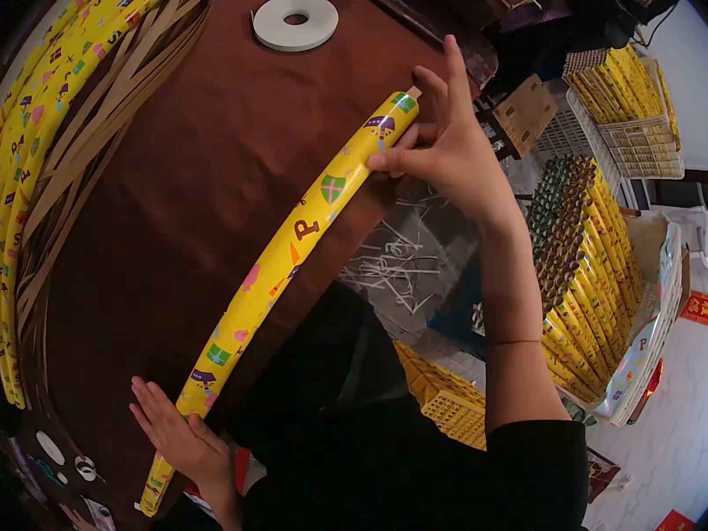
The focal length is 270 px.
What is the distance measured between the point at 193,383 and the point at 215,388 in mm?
22

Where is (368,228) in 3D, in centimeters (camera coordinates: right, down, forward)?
(1.3, -3.3, 23.9)

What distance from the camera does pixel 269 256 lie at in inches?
7.74

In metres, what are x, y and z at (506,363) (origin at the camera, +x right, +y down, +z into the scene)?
(0.179, 0.116, 0.269)

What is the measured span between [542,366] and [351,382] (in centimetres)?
25.6

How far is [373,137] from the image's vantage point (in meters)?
0.195

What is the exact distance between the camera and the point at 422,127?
215 mm

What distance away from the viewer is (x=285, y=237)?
195 mm

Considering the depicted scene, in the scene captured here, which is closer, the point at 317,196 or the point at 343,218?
the point at 317,196

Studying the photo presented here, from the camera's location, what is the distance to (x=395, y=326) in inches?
44.54

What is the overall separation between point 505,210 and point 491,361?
0.210 meters

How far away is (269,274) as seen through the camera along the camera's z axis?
198mm

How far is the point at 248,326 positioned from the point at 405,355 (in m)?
0.942

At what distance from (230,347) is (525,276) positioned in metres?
0.271

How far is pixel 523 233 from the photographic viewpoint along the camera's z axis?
0.659 ft

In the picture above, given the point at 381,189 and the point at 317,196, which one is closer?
the point at 317,196

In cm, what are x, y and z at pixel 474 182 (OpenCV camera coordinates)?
(8.5, -5.9, 17.3)

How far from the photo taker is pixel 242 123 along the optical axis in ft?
0.663

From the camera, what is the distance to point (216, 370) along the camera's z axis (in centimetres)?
20.0

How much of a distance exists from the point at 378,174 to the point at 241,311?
0.158 meters
